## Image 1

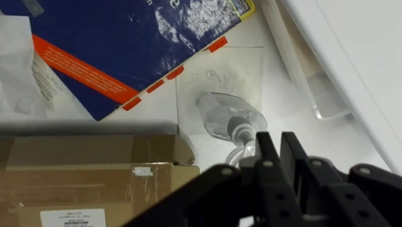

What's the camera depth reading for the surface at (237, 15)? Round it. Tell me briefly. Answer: That's 14 inches.
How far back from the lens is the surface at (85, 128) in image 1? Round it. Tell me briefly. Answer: About 16 inches.
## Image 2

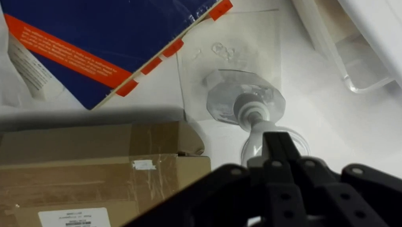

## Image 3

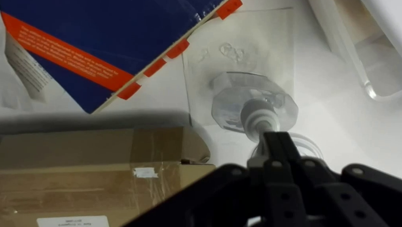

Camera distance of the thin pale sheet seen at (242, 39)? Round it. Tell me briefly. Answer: Estimated at 13 inches.
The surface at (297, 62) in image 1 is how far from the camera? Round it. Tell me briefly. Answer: Looks like 12 inches.
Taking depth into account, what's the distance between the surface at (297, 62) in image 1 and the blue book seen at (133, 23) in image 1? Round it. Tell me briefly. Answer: It comes to 8 inches.
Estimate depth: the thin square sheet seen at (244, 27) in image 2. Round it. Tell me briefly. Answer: That's 13 inches.
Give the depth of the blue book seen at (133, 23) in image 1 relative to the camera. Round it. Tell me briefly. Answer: 14 inches from the camera.
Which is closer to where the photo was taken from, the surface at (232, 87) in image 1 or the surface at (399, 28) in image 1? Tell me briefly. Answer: The surface at (399, 28) in image 1 is the nearer one.
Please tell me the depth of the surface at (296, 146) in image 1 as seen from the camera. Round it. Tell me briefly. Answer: 6 inches from the camera.
